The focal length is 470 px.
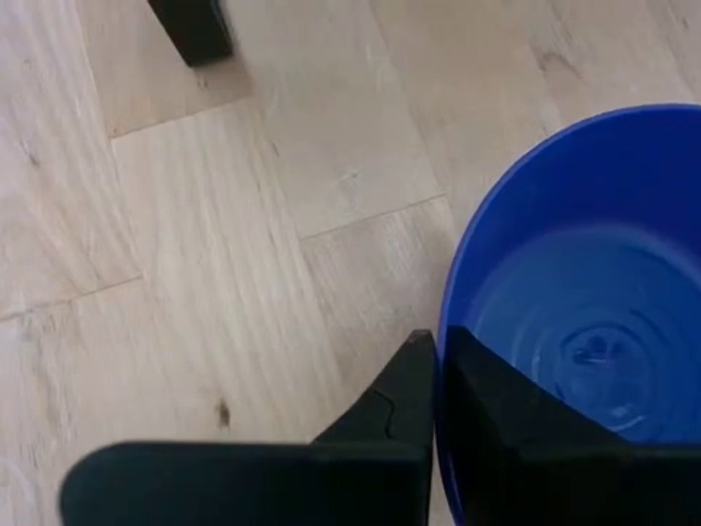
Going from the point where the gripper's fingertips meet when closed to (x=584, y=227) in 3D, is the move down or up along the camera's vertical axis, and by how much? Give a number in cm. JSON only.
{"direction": "up", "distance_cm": 3.0}

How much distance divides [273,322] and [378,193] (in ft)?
0.17

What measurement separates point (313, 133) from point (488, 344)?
0.09 m

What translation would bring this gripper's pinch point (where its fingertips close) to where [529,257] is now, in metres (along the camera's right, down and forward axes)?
(0.032, -0.021, 0.023)

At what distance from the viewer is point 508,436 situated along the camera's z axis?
5.9 cm

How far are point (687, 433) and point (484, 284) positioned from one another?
0.231 feet

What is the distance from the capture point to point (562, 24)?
0.16 metres

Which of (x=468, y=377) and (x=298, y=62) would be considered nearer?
(x=468, y=377)

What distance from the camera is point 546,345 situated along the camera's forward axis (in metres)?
0.13

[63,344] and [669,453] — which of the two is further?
[63,344]

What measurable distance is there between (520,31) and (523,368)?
0.12 metres

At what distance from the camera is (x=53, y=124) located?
0.16 metres

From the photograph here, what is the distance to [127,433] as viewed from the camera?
0.458 ft

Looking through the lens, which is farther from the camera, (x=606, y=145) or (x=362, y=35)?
(x=362, y=35)

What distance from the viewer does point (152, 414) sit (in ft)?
0.46

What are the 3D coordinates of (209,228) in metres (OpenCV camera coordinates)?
(-0.044, -0.011, 0.152)

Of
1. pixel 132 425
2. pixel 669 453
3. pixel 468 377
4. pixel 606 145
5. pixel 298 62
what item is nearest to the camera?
pixel 669 453

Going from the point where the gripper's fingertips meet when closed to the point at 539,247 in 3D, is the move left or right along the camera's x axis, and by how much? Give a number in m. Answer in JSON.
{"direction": "right", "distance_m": 0.035}

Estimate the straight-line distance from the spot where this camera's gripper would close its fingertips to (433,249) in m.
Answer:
0.05

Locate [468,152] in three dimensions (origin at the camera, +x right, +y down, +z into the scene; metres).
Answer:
(0.039, -0.036, 0.154)

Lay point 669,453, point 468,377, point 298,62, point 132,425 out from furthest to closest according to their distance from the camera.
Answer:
point 298,62 → point 132,425 → point 468,377 → point 669,453

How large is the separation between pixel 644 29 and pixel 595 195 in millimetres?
86

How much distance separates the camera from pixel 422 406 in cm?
6.7

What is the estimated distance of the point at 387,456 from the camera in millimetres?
34

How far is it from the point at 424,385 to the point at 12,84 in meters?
0.17

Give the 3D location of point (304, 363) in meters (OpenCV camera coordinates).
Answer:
(-0.013, 0.030, 0.142)

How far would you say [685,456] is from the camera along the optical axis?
3.2 cm
